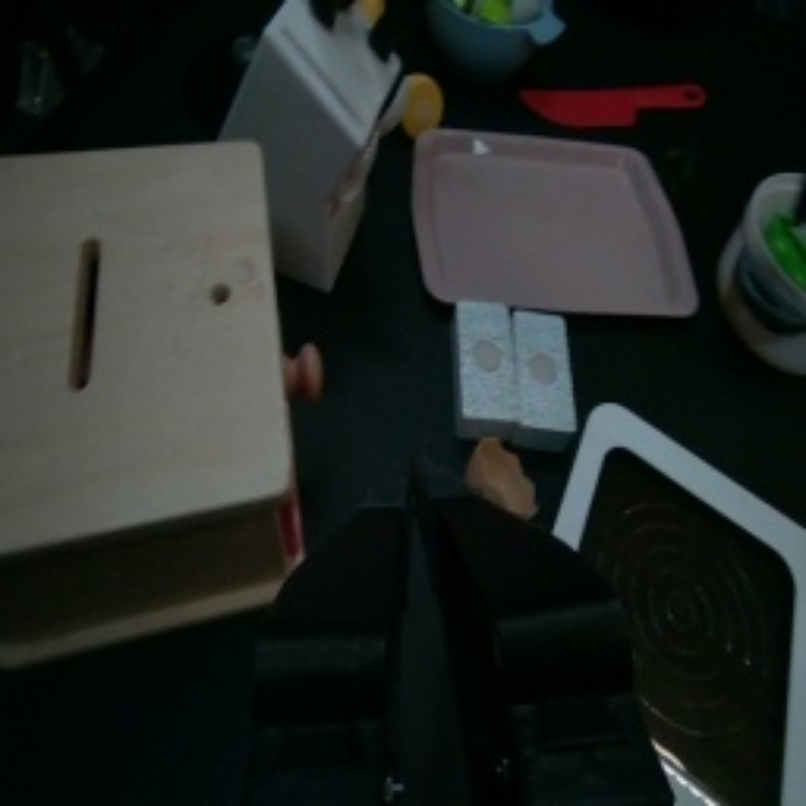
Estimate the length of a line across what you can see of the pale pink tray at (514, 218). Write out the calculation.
Real size: about 22.0 cm
Edges: (413, 212), (677, 235)
Apparent size = sqrt((677 - 413)^2 + (235 - 212)^2) = 265 px
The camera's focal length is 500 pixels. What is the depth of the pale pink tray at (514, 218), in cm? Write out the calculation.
Distance from the camera = focal length * real size / apparent size = 500 * 22.0 / 265 = 41.5 cm
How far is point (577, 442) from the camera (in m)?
0.326
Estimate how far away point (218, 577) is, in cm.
23.2
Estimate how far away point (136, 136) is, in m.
0.402
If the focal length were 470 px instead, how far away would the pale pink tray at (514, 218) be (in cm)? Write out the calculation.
Distance from the camera = focal length * real size / apparent size = 470 * 22.0 / 265 = 39.0 cm
